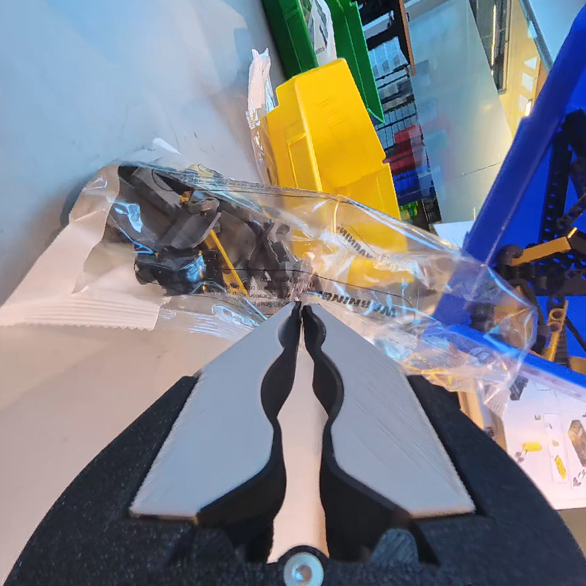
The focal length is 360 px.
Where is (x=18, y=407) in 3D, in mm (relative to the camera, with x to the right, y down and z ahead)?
(-103, 45, 135)

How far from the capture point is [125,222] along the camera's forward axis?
0.17 metres

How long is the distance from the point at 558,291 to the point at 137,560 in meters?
0.24

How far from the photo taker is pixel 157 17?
303 mm

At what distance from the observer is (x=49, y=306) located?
0.491 feet

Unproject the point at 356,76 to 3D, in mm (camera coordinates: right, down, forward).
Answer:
(130, -420, 791)

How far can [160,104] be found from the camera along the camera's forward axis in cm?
27.4

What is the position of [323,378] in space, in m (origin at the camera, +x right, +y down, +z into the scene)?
(0.009, 0.026, 0.100)

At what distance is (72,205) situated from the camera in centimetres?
18.5

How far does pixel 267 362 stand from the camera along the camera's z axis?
0.324 ft

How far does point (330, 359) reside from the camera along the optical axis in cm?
10.0

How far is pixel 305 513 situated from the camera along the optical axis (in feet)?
0.97

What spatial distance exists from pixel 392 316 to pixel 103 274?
0.415ft

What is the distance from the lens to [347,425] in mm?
77
